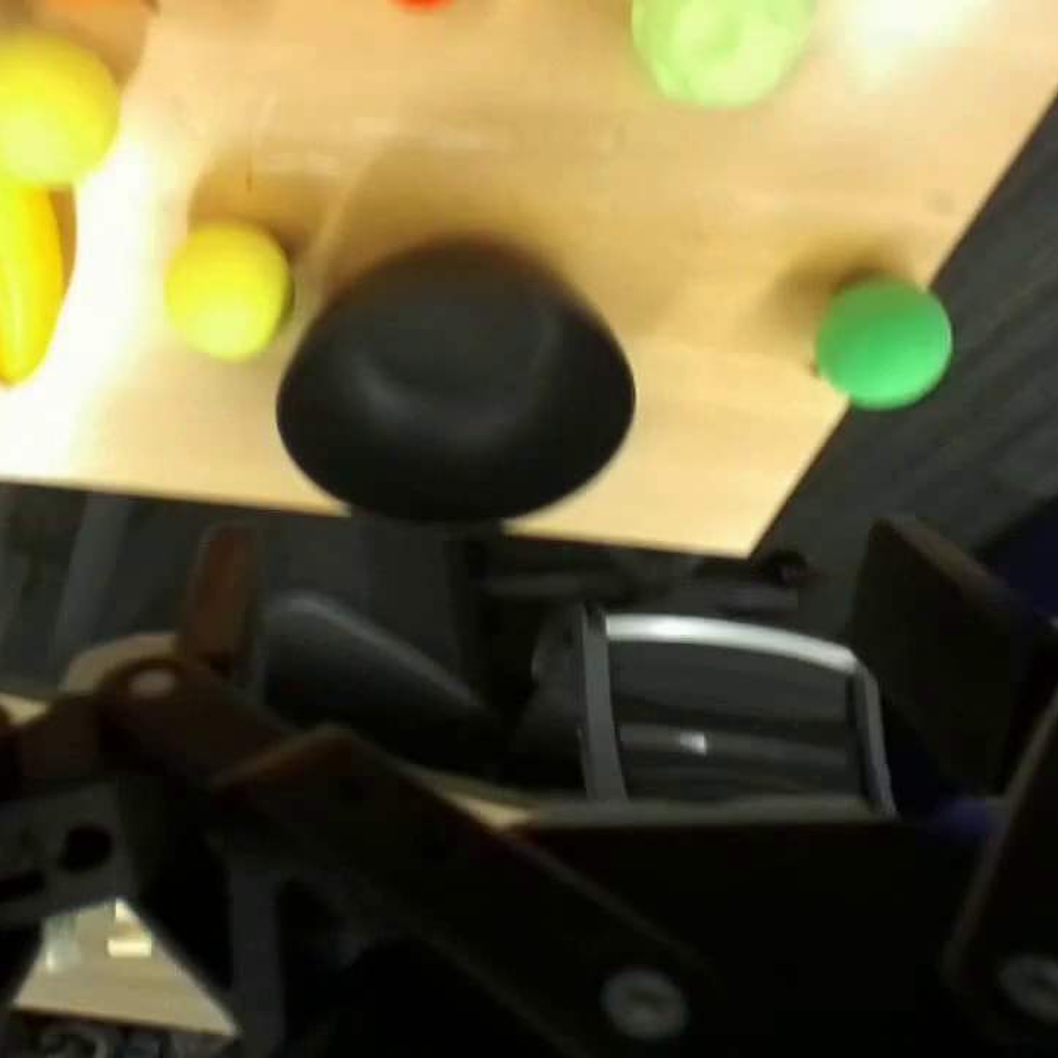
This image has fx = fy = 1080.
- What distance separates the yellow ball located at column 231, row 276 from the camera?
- 0.508 meters.
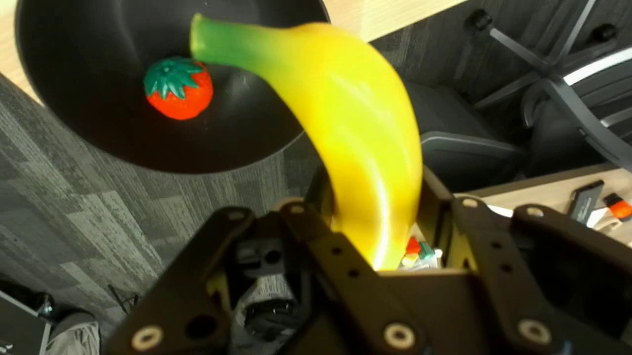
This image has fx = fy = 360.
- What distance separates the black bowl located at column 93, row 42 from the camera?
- 0.243 meters.
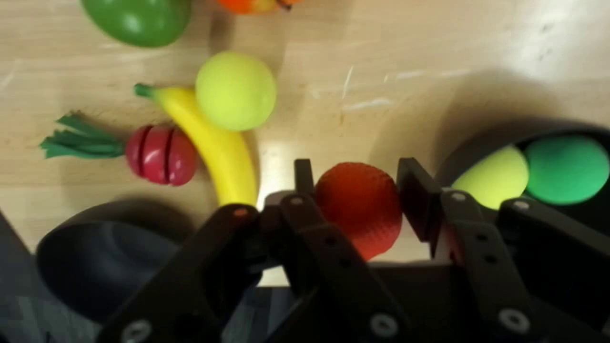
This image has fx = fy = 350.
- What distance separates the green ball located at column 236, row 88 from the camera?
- 0.248 meters.
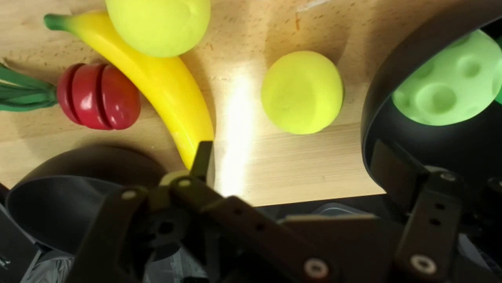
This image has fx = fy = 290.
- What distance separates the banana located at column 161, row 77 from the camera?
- 0.204 meters.
